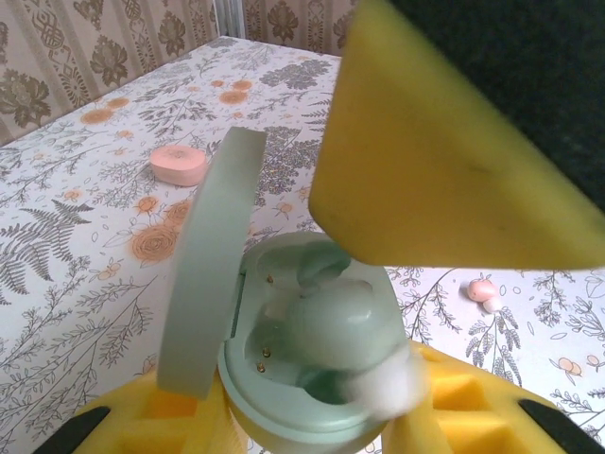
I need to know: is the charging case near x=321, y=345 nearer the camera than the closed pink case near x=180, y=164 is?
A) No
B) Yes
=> B
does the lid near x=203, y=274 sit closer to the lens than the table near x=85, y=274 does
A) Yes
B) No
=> A
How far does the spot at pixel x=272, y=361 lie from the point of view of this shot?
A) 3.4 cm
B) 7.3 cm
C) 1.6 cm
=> B
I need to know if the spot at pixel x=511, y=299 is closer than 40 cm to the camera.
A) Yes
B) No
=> A
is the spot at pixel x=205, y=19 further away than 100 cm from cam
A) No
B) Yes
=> A
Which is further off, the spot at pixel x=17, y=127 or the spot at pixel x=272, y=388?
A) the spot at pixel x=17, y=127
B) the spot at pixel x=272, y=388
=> A
